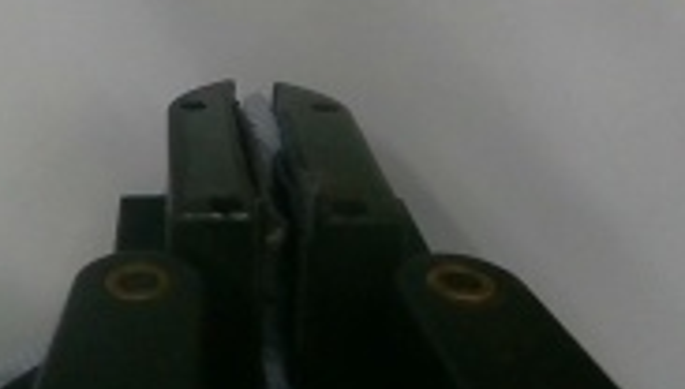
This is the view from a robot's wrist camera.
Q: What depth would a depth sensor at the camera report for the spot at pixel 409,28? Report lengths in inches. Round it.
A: Maybe 6 in.
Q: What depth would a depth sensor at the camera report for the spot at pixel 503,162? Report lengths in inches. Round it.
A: Maybe 6 in.
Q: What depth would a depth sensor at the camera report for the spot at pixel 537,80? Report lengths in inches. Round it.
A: Maybe 6 in.
